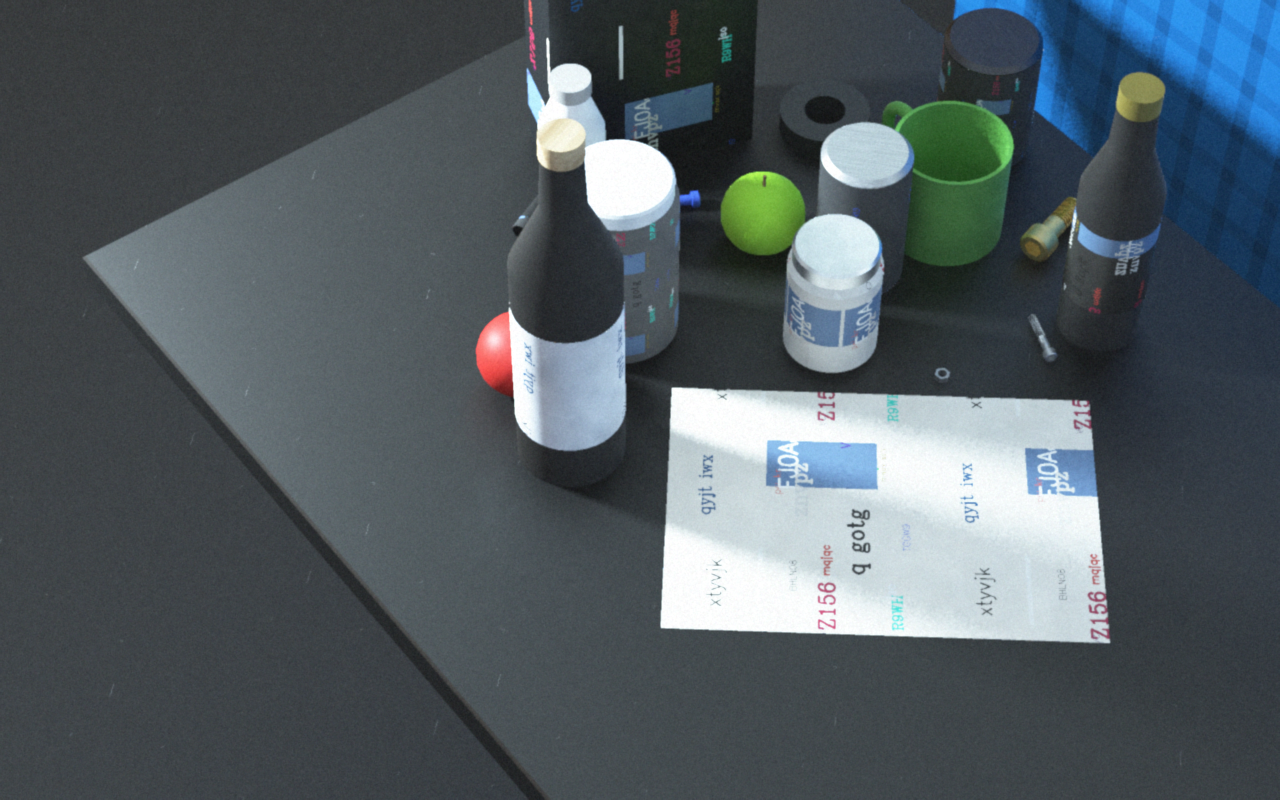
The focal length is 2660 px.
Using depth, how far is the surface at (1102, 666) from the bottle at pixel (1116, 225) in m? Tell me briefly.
I'd say 0.31 metres.

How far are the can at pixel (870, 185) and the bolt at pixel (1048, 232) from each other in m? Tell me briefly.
It's about 0.18 metres.

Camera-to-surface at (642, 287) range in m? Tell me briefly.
1.85 metres or so.

